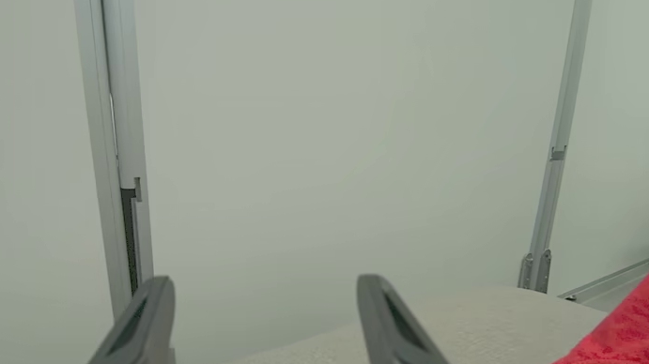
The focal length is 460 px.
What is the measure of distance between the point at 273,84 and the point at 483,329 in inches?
18.11

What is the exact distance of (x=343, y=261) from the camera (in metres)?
0.872

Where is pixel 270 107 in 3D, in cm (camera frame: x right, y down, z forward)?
(-8.6, -11.3, 73.4)

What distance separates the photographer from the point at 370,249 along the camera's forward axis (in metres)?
0.906

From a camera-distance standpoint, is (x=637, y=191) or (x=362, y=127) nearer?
(x=362, y=127)

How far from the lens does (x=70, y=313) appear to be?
0.595 metres

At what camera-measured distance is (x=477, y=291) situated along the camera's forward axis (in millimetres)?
643

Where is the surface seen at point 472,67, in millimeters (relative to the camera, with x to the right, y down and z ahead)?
(286, -219, 976)

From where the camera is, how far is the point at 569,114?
117.5 cm

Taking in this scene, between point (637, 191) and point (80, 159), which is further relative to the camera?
point (637, 191)

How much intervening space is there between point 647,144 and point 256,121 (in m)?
1.244

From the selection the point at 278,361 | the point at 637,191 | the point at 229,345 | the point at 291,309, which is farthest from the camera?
the point at 637,191

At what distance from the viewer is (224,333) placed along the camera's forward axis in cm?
74.8

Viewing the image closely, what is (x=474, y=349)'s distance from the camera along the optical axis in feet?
1.475

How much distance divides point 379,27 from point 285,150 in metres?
0.266

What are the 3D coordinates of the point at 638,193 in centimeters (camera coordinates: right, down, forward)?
(93.5, 4.0, 146.9)

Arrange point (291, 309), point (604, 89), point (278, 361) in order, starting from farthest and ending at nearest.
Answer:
point (604, 89), point (291, 309), point (278, 361)

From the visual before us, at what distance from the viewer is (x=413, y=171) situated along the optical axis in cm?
93.4

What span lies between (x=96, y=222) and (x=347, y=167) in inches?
16.94

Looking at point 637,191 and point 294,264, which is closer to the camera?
point 294,264

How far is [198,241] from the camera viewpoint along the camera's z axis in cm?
69.4

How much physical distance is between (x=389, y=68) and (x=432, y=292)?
495 millimetres

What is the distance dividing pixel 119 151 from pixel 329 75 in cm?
35.5
